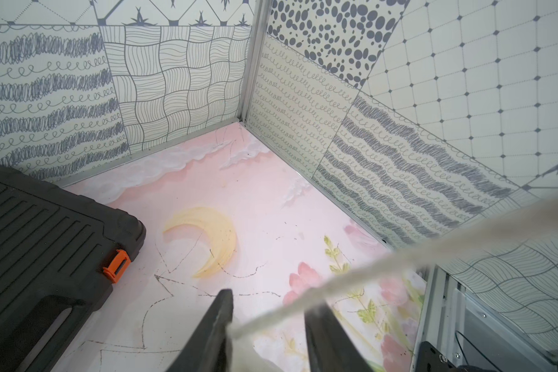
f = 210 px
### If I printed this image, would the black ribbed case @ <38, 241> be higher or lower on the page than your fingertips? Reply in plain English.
The black ribbed case @ <38, 241> is higher in the image.

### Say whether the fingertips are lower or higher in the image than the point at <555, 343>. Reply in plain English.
In the image, the fingertips appear higher than the point at <555, 343>.

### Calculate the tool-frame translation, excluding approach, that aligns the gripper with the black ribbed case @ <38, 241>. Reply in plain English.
It's 32.6 cm to the left and 11.7 cm down.

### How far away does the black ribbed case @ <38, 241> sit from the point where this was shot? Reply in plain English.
Close to 29.5 cm.

